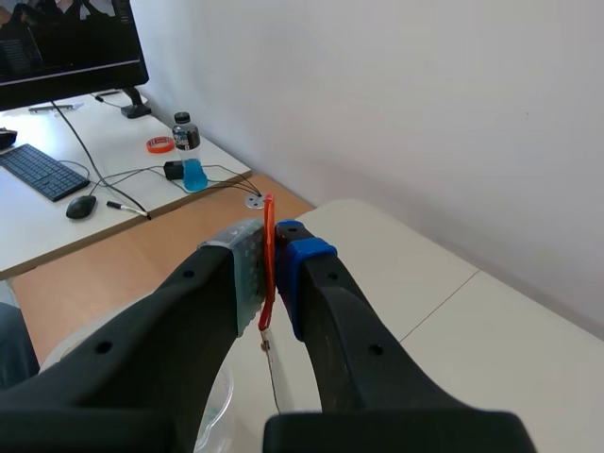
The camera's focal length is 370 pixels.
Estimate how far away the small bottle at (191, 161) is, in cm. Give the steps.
Real size ≈ 22.7 cm
Opposite edges: (181, 113), (198, 191)
Size in the image = √((198 − 181)² + (191 − 113)²) = 80 px
Depth = focal length × real size / size in the image = 370 × 22.7 / 80 = 105.0 cm
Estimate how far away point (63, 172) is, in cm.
112.4
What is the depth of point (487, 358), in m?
0.45
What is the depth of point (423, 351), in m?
0.46
